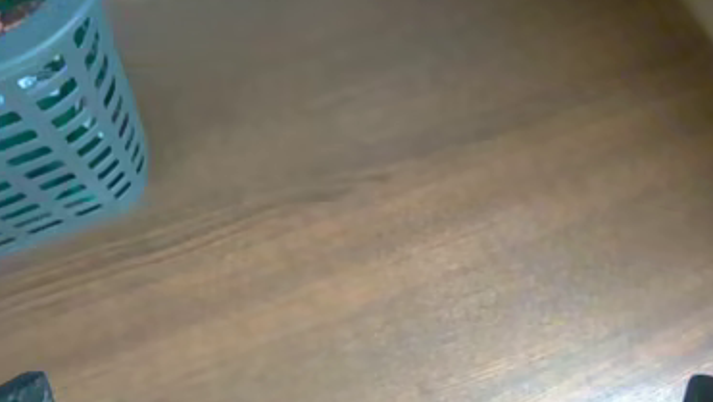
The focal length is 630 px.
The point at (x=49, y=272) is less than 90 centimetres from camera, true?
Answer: yep
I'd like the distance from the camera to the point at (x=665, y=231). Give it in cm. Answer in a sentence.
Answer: It's 55.0 centimetres away.
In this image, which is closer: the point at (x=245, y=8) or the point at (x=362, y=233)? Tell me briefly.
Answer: The point at (x=362, y=233).
